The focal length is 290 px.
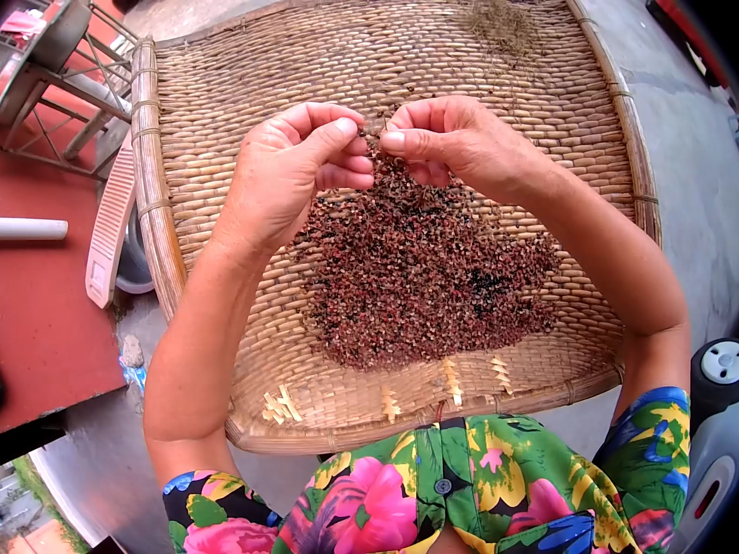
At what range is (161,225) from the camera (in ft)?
0.723

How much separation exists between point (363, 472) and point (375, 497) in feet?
0.154

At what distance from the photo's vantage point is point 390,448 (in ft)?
0.819

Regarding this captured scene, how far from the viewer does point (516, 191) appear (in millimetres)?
162

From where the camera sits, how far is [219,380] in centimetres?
19.3

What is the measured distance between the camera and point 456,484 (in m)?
0.191

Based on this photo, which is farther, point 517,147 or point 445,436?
point 445,436

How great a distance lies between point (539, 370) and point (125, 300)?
4.155 ft

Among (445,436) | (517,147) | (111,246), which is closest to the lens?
(517,147)

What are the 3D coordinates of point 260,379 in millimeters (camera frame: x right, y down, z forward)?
(-131, 125, 314)

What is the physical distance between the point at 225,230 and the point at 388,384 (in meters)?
0.276

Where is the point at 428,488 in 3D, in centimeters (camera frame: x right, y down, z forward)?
(5.6, 18.1, 19.2)

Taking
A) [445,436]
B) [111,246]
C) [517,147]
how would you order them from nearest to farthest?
1. [517,147]
2. [445,436]
3. [111,246]

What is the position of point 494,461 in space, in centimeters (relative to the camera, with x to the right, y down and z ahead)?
(11.4, 15.8, 19.3)

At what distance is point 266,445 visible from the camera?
0.253m

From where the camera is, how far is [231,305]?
0.581ft

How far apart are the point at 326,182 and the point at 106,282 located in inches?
37.60

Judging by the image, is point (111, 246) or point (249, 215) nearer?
point (249, 215)

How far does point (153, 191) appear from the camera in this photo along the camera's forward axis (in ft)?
0.706

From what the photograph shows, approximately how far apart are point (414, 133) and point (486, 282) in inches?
9.03

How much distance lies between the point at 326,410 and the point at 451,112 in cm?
35.1

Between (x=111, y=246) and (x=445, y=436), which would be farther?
(x=111, y=246)

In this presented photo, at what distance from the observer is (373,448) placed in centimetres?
25.5
